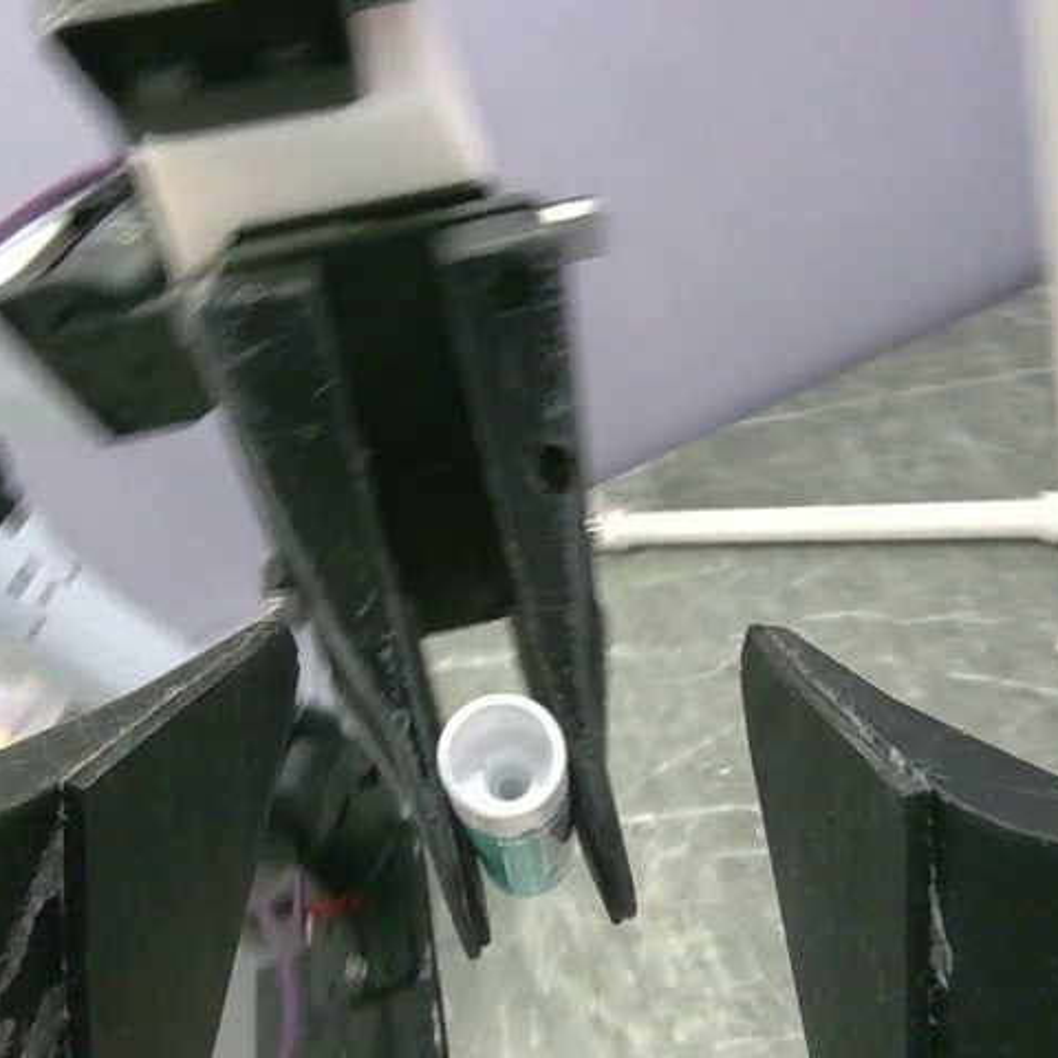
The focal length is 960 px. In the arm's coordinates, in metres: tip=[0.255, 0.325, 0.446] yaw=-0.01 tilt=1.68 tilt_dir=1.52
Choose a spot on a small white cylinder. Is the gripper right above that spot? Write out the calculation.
Small white cylinder: pixel (503, 739)
Where the gripper would land: (588, 746)
Error right in the picture ≈ -0.007 m
Error up in the picture ≈ -0.008 m
Picture right, in the arm's axes = (cos(yaw), sin(yaw)) = (cos(-0.01), sin(-0.01)) = (1.000, -0.010)
Picture up, in the arm's axes = (-sin(yaw), cos(yaw)) = (0.010, 1.000)
Move = error right * picture right + error up * picture up = -0.007 * (1.000, -0.010) + (-0.008) * (0.010, 1.000) = (-0.007, -0.008) m
Target = tip + move = (0.255, 0.325) + (-0.007, -0.008) = (0.248, 0.317) m
Distance to move = sqrt((-0.007)^2 + (-0.008)^2) = 0.011 m
Lined up (within 0.02 m)? 0.011 < 0.02, so yes
